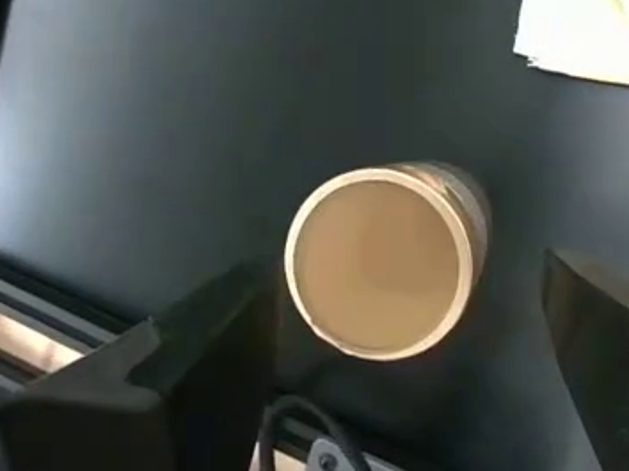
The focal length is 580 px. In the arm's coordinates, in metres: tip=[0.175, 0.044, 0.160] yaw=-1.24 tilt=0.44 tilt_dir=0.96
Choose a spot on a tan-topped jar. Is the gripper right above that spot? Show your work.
Tan-topped jar: pixel (384, 260)
Where the gripper would land: (453, 236)
Offset right in the picture ≈ -0.021 m
Offset up in the picture ≈ -0.008 m
Picture right, in the arm's axes = (cos(yaw), sin(yaw)) = (cos(-1.24), sin(-1.24)) = (0.325, -0.946)
Picture up, in the arm's axes = (-sin(yaw), cos(yaw)) = (0.946, 0.325)
Move = offset right * picture right + offset up * picture up = -0.021 * (0.325, -0.946) + (-0.008) * (0.946, 0.325) = (-0.014, 0.017) m
Target = tip + move = (0.175, 0.044) + (-0.014, 0.017) = (0.161, 0.061) m
Distance to move = sqrt((-0.014)^2 + 0.017^2) = 0.022 m
Lined up (within 0.02 m)? 0.022 >= 0.02, so no
